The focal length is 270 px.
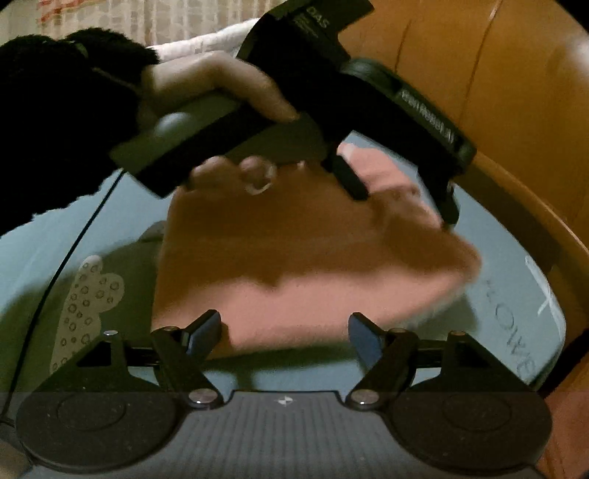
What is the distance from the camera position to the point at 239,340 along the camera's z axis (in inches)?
5.27

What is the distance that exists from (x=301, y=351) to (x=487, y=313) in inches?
6.30

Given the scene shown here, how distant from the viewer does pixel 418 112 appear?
0.322ft

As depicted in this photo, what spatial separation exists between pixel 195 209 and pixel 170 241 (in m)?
0.03

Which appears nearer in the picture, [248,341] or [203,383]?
[203,383]

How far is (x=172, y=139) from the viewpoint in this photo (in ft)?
0.35

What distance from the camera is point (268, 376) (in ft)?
0.49

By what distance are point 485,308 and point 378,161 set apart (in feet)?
0.56

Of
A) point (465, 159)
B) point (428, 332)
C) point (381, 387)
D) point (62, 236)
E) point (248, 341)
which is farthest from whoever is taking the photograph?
point (62, 236)

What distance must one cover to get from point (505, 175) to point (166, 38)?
2560 millimetres

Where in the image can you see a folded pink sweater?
(295,258)

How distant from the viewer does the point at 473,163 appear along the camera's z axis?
0.32 meters

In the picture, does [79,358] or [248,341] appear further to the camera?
[248,341]

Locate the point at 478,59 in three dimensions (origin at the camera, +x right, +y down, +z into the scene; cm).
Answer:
(31.5, -31.6, 27.5)

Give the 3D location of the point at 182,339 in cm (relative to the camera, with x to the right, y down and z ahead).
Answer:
(-3.8, 3.2, 9.4)

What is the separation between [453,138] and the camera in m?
0.10

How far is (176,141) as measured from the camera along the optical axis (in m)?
0.11

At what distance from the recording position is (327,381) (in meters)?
0.15
